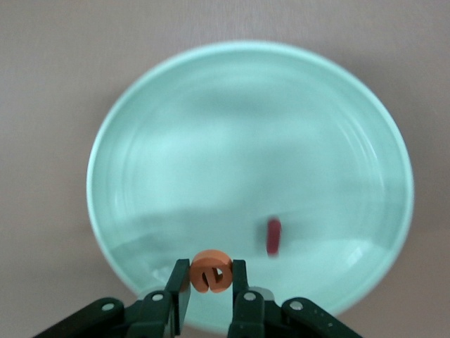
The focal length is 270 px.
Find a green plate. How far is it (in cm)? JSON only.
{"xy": [176, 155], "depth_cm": 17.4}
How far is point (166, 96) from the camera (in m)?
0.156
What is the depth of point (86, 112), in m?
0.173
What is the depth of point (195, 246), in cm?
19.7
